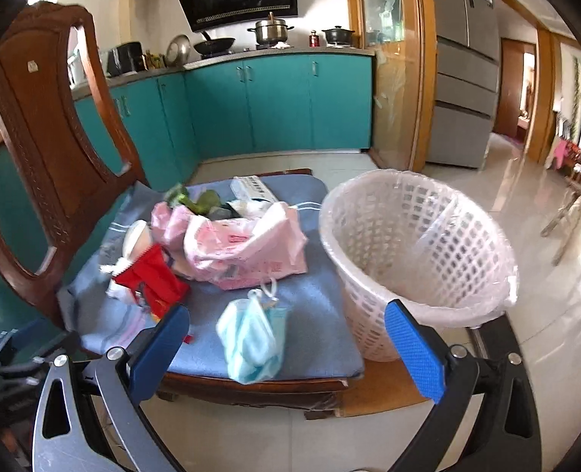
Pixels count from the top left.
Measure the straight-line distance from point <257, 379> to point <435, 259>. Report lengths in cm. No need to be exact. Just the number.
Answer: 39
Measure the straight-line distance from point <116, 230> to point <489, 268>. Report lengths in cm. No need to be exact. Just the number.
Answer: 68
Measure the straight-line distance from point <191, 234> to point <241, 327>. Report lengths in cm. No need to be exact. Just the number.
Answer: 12
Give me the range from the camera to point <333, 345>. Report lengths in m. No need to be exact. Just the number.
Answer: 0.21
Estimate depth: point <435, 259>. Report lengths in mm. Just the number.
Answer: 386
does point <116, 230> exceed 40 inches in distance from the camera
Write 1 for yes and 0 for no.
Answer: 0
